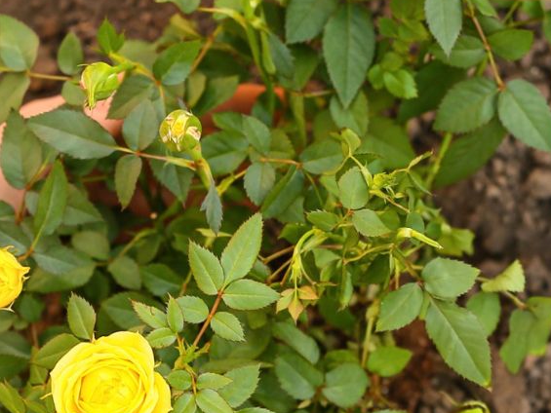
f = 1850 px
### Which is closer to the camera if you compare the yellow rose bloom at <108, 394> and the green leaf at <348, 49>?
The yellow rose bloom, it seems.

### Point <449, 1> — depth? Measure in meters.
Somewhere near 0.761m.

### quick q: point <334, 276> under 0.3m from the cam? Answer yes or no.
no

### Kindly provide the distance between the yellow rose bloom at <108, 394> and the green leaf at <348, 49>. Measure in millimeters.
About 221mm, straight-line.

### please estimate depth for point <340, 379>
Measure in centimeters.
80.7cm from the camera.

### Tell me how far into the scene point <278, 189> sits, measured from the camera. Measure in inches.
It's 30.7in away.

